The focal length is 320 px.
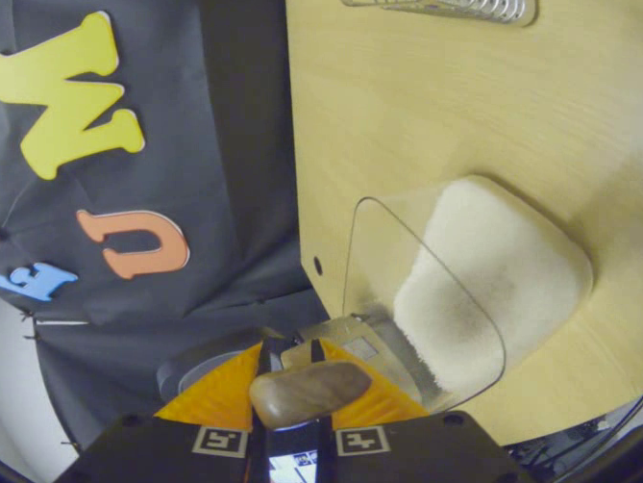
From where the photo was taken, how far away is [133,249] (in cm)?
76.7

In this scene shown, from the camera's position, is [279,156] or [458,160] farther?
[279,156]

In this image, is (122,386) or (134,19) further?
(122,386)

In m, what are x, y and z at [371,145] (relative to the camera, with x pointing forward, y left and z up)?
(0.431, -0.074, 0.154)

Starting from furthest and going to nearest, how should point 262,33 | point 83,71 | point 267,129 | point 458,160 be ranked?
point 267,129, point 262,33, point 83,71, point 458,160

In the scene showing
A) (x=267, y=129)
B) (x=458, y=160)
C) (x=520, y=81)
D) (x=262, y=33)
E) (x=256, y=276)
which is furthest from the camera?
(x=256, y=276)

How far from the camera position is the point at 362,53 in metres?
0.351

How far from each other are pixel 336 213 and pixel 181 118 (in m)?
0.399

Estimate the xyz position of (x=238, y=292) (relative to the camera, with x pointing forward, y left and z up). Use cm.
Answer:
(105.1, 28.0, -19.7)

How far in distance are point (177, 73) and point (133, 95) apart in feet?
0.338

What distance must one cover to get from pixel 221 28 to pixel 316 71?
0.742 ft

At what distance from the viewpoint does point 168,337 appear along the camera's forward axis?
98.0 cm

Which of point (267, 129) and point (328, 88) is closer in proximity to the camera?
point (328, 88)

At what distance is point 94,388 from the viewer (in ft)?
2.446

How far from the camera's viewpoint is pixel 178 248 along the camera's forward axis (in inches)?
32.80

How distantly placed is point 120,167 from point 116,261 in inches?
13.42

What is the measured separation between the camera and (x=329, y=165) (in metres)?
0.588

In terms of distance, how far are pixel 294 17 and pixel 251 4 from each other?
97mm

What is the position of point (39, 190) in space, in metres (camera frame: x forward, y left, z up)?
(0.516, 0.659, 0.136)

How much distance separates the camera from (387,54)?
0.313 metres

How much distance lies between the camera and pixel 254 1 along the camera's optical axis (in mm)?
444

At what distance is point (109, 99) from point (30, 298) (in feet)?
2.812

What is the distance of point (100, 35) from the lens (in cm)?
34.8
